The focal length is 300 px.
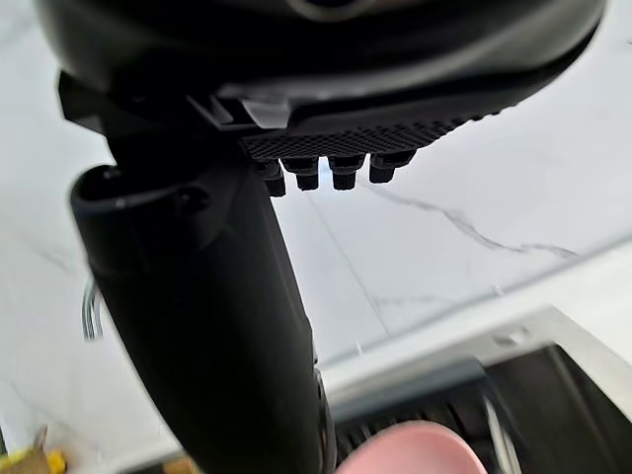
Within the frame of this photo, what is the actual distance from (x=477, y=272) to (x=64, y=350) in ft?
2.724

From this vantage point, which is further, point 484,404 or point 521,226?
point 521,226

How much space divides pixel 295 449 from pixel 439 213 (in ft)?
1.246

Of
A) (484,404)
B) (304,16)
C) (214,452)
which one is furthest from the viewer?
(484,404)

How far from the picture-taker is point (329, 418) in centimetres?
9.5

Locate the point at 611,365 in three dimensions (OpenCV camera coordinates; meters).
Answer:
(0.217, 0.093, 0.218)

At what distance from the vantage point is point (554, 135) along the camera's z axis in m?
0.354

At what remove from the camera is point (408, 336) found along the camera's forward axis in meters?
0.425

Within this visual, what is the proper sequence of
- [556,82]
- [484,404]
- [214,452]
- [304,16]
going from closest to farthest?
[304,16] → [214,452] → [484,404] → [556,82]

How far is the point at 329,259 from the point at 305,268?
42 millimetres

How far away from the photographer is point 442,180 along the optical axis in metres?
0.398

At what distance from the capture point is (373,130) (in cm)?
6.6

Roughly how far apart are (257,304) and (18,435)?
118.5cm

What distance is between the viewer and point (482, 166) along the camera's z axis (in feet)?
1.251

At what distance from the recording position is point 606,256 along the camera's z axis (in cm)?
34.5

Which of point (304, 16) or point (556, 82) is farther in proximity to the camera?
point (556, 82)

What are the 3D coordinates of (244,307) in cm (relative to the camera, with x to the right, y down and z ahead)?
(-1.4, 1.2, 5.6)

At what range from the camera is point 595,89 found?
0.338 m

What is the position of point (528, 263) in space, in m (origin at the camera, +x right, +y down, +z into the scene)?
(0.259, 0.027, 0.372)

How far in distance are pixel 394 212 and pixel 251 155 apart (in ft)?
1.220

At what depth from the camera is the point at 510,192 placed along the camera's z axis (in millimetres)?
373

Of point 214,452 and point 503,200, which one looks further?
point 503,200
